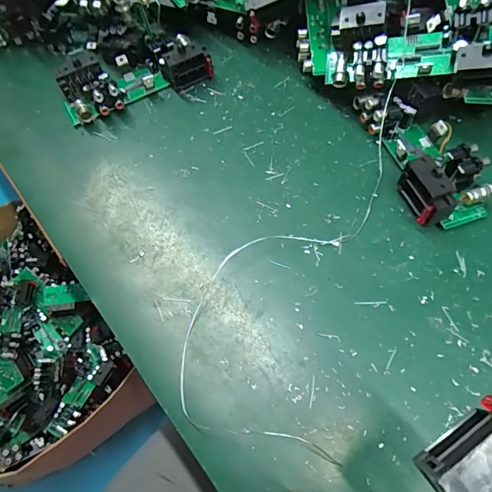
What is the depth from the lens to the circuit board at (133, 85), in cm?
36.5
